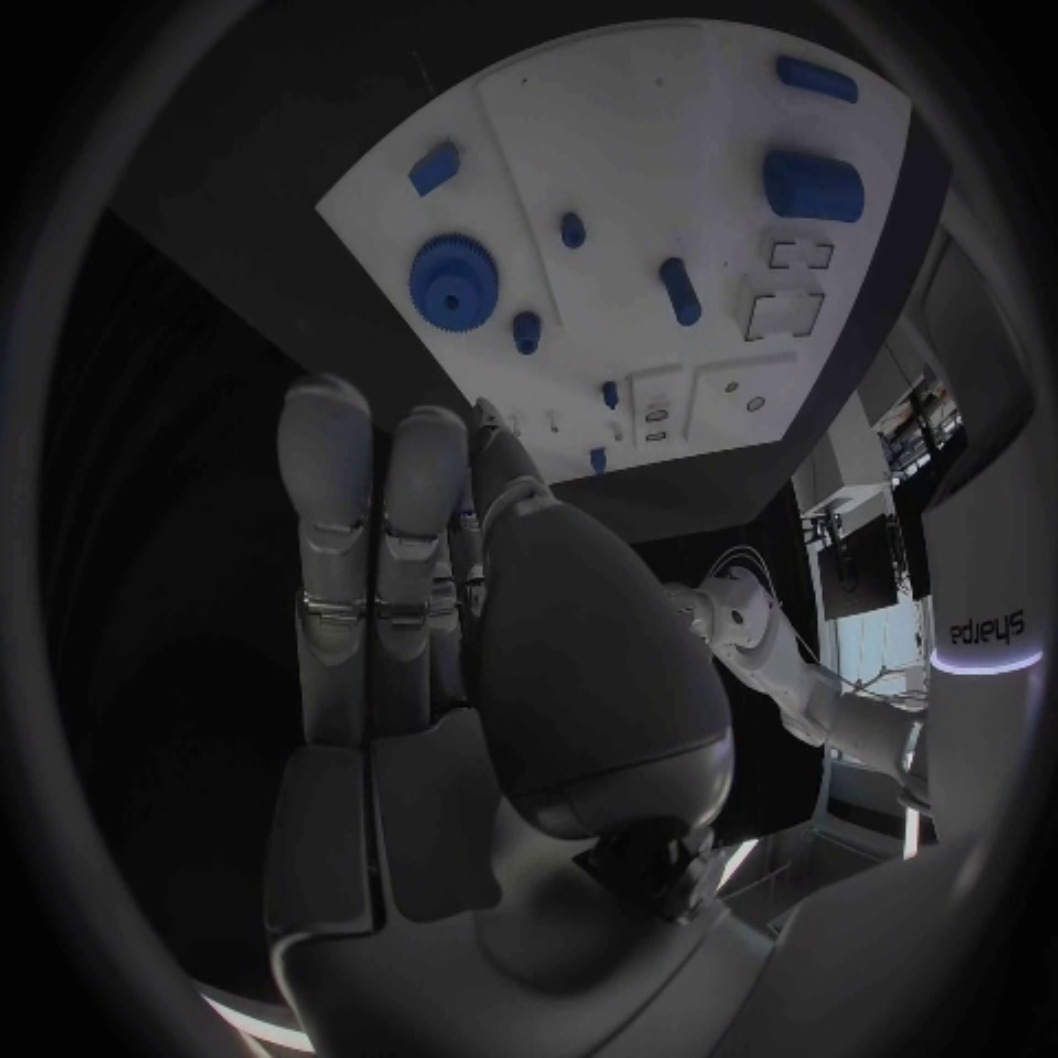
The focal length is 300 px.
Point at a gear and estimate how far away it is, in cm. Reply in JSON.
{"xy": [457, 281], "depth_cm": 15.9}
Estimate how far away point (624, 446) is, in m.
0.36
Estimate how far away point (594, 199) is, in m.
0.12
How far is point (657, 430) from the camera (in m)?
0.32
